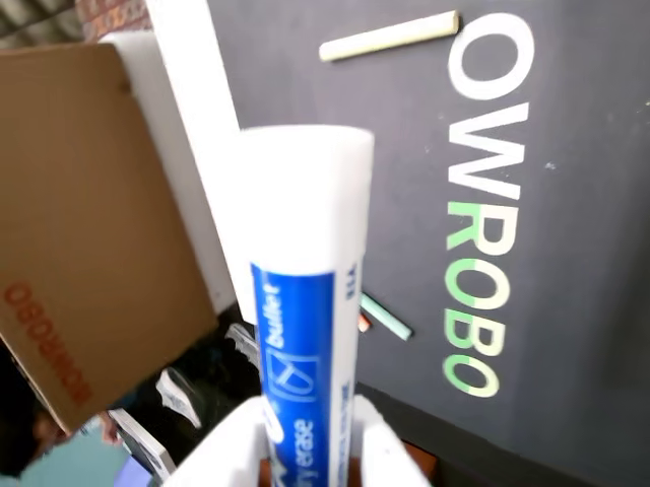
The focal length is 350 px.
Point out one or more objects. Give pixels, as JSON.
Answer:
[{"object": "blue marker", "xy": [306, 294]}]

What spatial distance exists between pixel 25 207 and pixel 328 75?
1.013ft

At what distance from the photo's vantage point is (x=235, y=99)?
0.29 meters

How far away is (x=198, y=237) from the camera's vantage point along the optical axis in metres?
0.48

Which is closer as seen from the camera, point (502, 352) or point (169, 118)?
point (502, 352)

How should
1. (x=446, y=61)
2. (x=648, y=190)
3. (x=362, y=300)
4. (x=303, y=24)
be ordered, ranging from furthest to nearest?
(x=362, y=300), (x=303, y=24), (x=446, y=61), (x=648, y=190)

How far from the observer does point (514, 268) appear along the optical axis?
213 mm

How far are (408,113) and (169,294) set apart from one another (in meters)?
0.38

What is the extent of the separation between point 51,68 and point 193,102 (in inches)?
5.80

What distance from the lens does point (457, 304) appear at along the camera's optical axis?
249 millimetres

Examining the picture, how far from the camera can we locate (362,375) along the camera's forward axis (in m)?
0.35

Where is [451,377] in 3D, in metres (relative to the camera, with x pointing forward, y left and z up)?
(0.283, -0.103, -0.104)

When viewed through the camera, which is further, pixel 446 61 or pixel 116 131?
pixel 116 131

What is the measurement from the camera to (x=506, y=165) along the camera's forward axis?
7.55 inches

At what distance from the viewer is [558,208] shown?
0.19m

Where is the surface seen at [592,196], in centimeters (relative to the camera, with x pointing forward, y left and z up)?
(17.4, -13.3, 2.6)

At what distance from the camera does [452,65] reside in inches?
7.32

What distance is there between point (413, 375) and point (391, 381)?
30 millimetres
